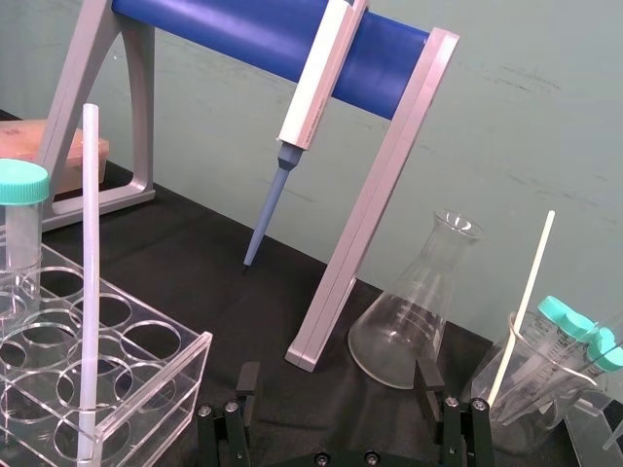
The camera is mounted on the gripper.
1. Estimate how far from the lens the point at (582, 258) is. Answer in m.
0.624
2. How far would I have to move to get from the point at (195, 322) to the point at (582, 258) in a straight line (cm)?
61.9
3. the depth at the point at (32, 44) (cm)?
87.3
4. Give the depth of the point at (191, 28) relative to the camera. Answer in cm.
31.2
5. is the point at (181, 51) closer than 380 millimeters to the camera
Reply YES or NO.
NO
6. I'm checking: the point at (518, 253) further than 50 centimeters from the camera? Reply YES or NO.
YES
